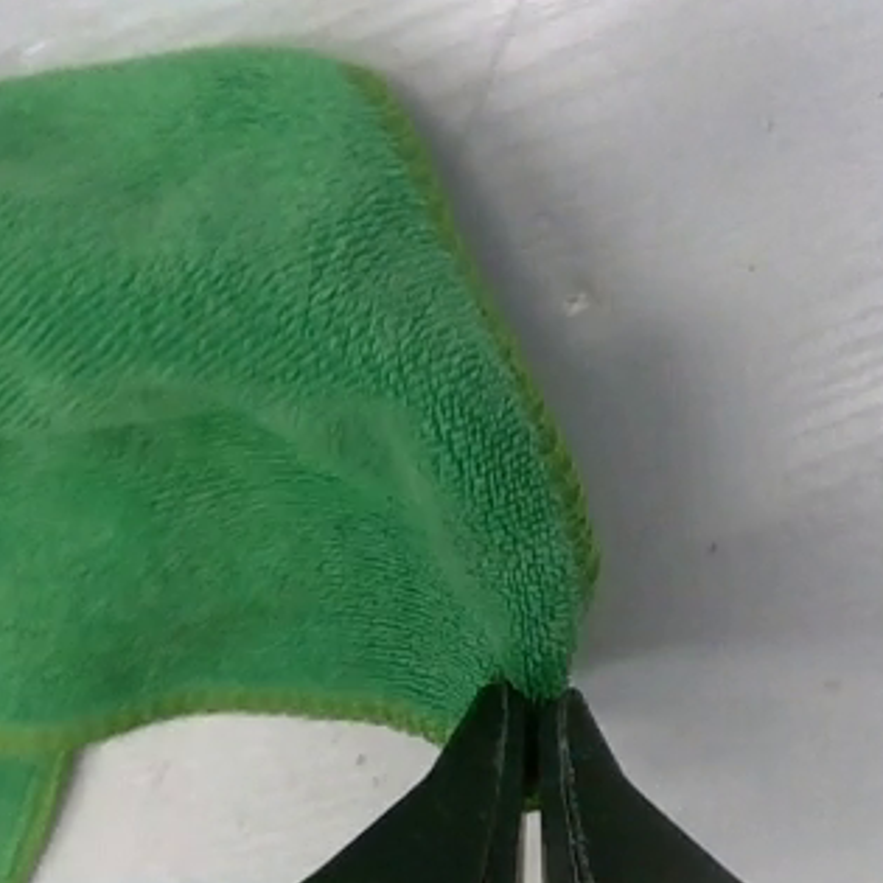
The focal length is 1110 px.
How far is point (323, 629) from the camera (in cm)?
16.1
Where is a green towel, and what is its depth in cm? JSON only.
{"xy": [77, 407], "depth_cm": 13.8}
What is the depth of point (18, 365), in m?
0.13
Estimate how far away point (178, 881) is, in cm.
19.2
